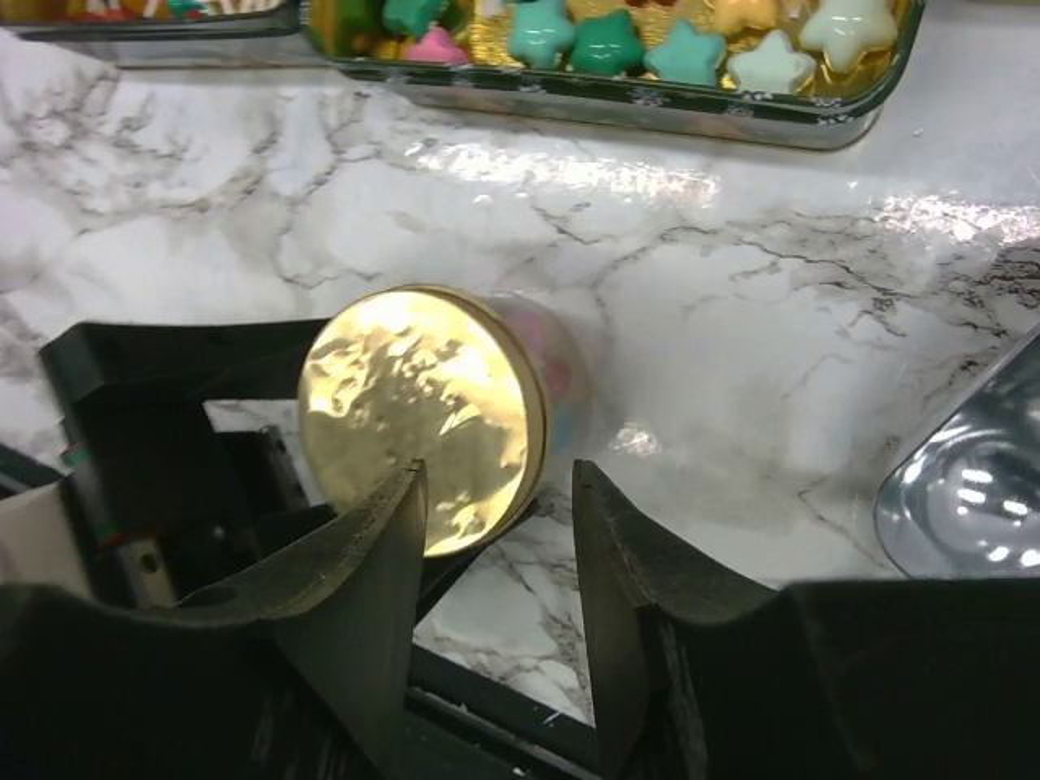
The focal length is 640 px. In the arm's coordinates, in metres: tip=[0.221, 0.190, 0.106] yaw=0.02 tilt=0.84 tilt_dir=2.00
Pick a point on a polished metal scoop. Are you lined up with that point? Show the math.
Polished metal scoop: pixel (959, 507)
Going straight down, the gripper lands at: (558, 445)
Offset right in the picture ≈ 0.105 m
Offset up in the picture ≈ -0.016 m
Picture right, in the arm's axes = (cos(yaw), sin(yaw)) = (cos(0.02), sin(0.02)) = (1.000, 0.020)
Picture up, in the arm's axes = (-sin(yaw), cos(yaw)) = (-0.020, 1.000)
Move = offset right * picture right + offset up * picture up = 0.105 * (1.000, 0.020) + (-0.016) * (-0.020, 1.000) = (0.105, -0.014) m
New position = tip + move = (0.221, 0.190) + (0.105, -0.014) = (0.326, 0.176) m
Length of the move = sqrt(0.105^2 + (-0.014)^2) = 0.106 m
Lined up (within 0.02 m)? 0.106 >= 0.02, so no
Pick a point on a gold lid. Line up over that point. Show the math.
Gold lid: pixel (416, 374)
Going straight down, the gripper lands at: (558, 445)
Offset right in the picture ≈ -0.040 m
Offset up in the picture ≈ 0.020 m
Picture right, in the arm's axes = (cos(yaw), sin(yaw)) = (cos(0.02), sin(0.02)) = (1.000, 0.020)
Picture up, in the arm's axes = (-sin(yaw), cos(yaw)) = (-0.020, 1.000)
Move = offset right * picture right + offset up * picture up = -0.040 * (1.000, 0.020) + 0.020 * (-0.020, 1.000) = (-0.040, 0.019) m
New position = tip + move = (0.221, 0.190) + (-0.040, 0.019) = (0.181, 0.209) m
Length of the move = sqrt((-0.040)^2 + 0.019^2) = 0.044 m
Lined up to begin with (within 0.02 m)? 0.044 >= 0.02, so no
